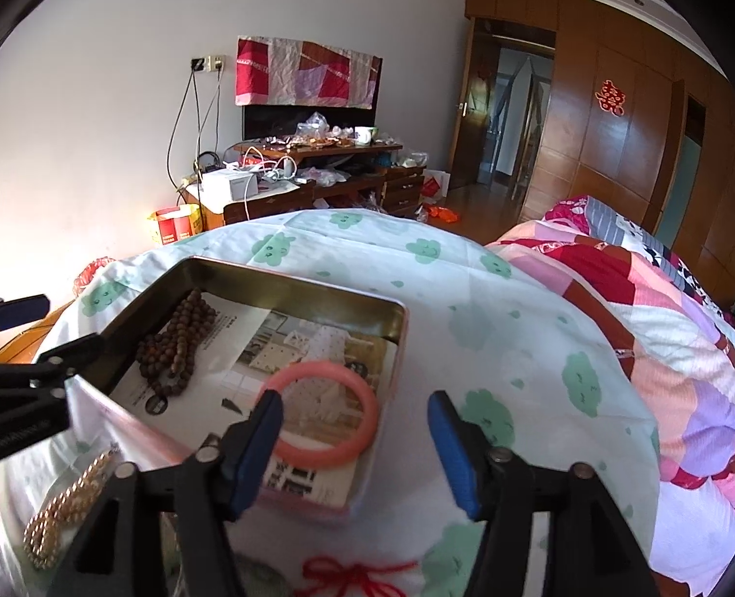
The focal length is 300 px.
[INFO] camera range to the spot at (x=481, y=95): 260.3 cm
[INFO] the spot at (x=493, y=424) depth from viewpoint: 18.0 cm
[INFO] camera-nearest of the spot at (x=569, y=277) and the spot at (x=299, y=183): The spot at (x=569, y=277)
[INFO] Euclidean the spot at (x=481, y=103)–the spot at (x=493, y=424): 363.4 cm
[INFO] more remote of the spot at (x=431, y=340) and the spot at (x=481, y=103): The spot at (x=481, y=103)
[INFO] depth at the spot at (x=194, y=144): 108.2 cm
[INFO] true distance the spot at (x=194, y=144) to the spot at (x=431, y=340): 141.2 cm
